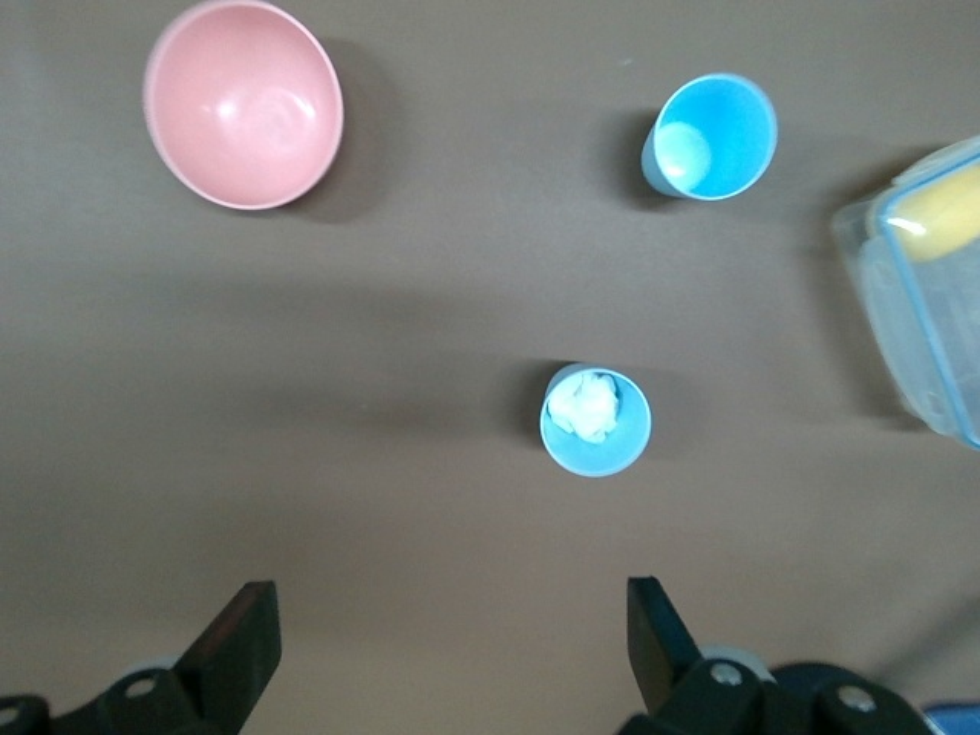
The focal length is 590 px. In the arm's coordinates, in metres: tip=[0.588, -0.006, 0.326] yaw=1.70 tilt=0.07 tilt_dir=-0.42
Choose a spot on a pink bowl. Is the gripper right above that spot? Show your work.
Pink bowl: at (242, 103)
Going straight down, the gripper lands at: (491, 371)
Offset right in the picture ≈ -0.182 m
Offset up in the picture ≈ 0.206 m
Picture right, in the arm's axes = (cos(yaw), sin(yaw)) = (cos(1.70), sin(1.70)) = (-0.129, 0.992)
Picture up, in the arm's axes = (-sin(yaw), cos(yaw)) = (-0.992, -0.129)
Move = offset right × picture right + offset up × picture up = -0.182 × (-0.129, 0.992) + 0.206 × (-0.992, -0.129) = (-0.181, -0.207) m
Target = tip + move = (0.588, -0.006) + (-0.181, -0.207) = (0.407, -0.213) m
Length of the move = √((-0.181)² + (-0.207)²) = 0.275 m
Lined up (within 0.02 m)? 0.275 ≥ 0.02, so no
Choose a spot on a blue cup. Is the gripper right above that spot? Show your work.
Blue cup: at (709, 146)
Going straight down, the gripper lands at: (491, 371)
Offset right in the picture ≈ 0.164 m
Offset up in the picture ≈ 0.172 m
Picture right, in the arm's axes = (cos(yaw), sin(yaw)) = (cos(1.70), sin(1.70)) = (-0.129, 0.992)
Picture up, in the arm's axes = (-sin(yaw), cos(yaw)) = (-0.992, -0.129)
Move = offset right × picture right + offset up × picture up = 0.164 × (-0.129, 0.992) + 0.172 × (-0.992, -0.129) = (-0.192, 0.141) m
Target = tip + move = (0.588, -0.006) + (-0.192, 0.141) = (0.396, 0.135) m
Length of the move = √((-0.192)² + 0.141²) = 0.238 m
Lined up (within 0.02 m)? 0.238 ≥ 0.02, so no
